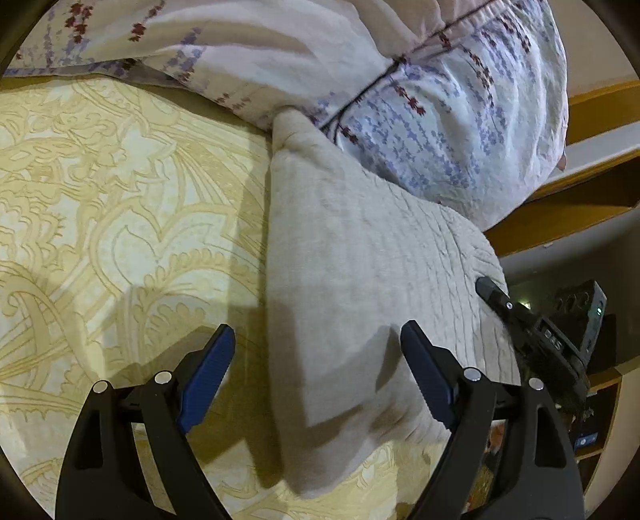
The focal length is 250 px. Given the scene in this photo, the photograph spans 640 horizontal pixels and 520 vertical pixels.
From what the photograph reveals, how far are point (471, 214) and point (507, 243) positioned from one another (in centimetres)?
135.1

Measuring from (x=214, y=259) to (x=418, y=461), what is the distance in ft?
1.07

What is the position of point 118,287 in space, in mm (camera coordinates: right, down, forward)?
(-90, 12, 83)

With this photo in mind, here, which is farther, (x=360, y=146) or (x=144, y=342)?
(x=360, y=146)

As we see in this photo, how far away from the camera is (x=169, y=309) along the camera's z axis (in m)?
0.10

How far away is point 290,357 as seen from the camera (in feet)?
0.34

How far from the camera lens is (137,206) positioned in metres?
0.10

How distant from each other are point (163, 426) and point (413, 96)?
0.25 meters

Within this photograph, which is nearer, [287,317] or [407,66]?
[287,317]

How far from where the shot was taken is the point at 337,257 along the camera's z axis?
4.95 inches

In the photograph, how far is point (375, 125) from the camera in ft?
0.62

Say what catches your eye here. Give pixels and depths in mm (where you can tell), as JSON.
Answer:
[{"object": "floral pillow", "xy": [440, 119], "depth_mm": 178}, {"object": "yellow patterned bedspread", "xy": [100, 199]}, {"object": "beige cable-knit sweater", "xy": [360, 259]}]

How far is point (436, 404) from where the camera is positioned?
70mm

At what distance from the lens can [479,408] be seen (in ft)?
0.17

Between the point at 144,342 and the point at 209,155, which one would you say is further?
the point at 209,155

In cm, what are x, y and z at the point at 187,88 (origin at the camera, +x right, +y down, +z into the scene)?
(-9.0, -11.7, 12.1)

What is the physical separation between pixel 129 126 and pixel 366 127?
0.18 m

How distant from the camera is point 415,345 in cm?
9.6
